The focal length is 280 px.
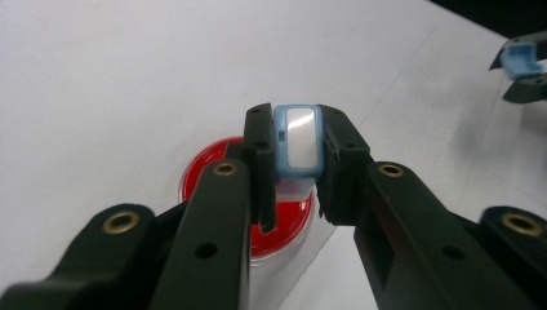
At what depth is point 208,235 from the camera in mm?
56

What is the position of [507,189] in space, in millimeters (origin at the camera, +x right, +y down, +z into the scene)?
(187, 27, 222)

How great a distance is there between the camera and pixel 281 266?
0.515 feet

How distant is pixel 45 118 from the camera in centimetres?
17.9

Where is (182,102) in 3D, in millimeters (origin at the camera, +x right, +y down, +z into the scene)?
(-67, -39, 207)

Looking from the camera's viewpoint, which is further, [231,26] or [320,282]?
[231,26]

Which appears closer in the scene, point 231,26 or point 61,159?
point 61,159

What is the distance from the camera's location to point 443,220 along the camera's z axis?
0.06 m

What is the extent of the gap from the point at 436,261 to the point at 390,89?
0.793ft

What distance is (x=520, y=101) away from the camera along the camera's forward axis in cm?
19.3

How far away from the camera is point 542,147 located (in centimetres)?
25.8

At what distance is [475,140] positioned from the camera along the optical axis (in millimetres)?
247

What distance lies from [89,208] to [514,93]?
0.923ft

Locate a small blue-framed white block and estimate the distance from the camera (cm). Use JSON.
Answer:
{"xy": [297, 140], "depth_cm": 9.7}

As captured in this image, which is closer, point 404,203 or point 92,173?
point 404,203

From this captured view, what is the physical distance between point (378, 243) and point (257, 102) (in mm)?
165

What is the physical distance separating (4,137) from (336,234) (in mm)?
209

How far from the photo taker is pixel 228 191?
70 mm
